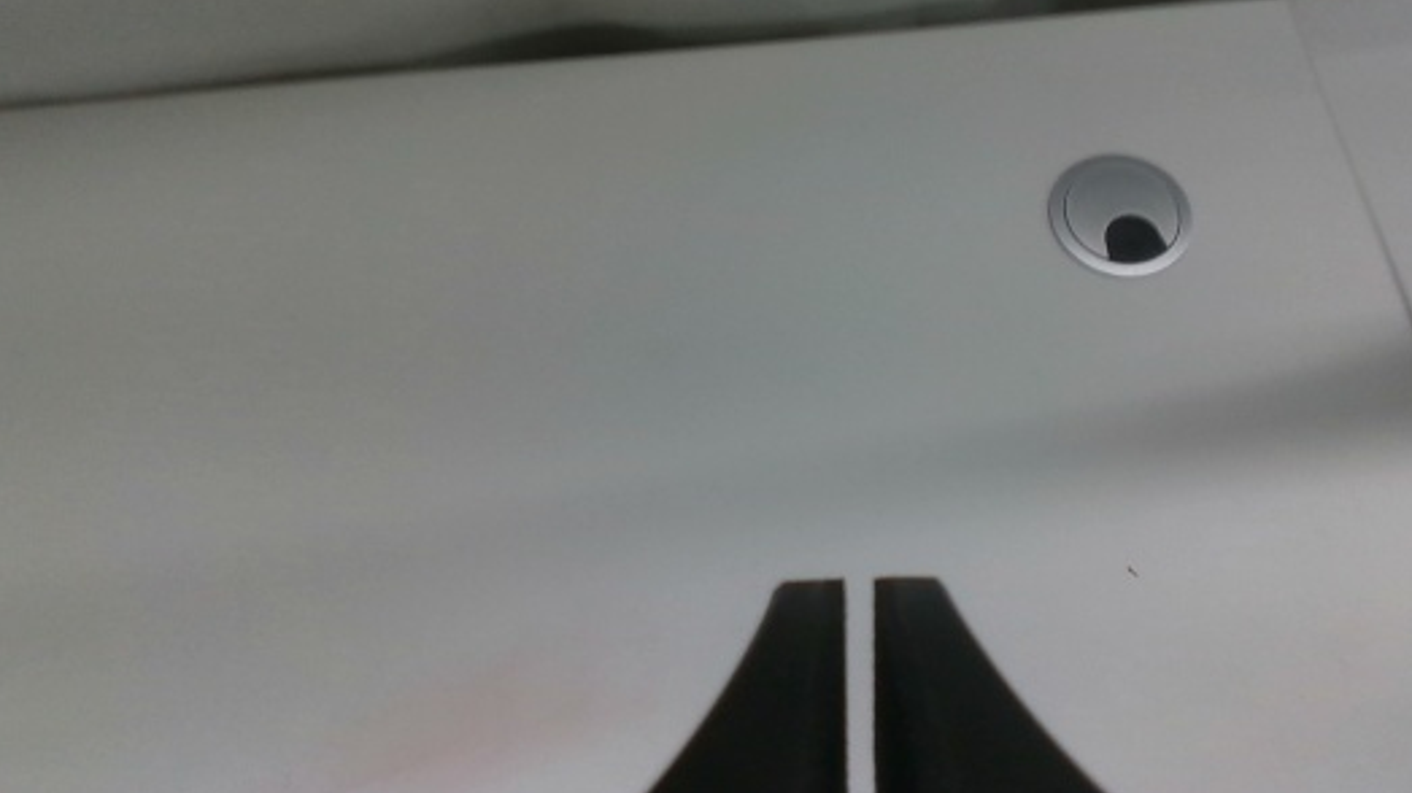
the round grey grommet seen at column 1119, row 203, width About 5.6 cm.
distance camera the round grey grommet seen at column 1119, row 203 Roughly 49.3 cm from the viewpoint.
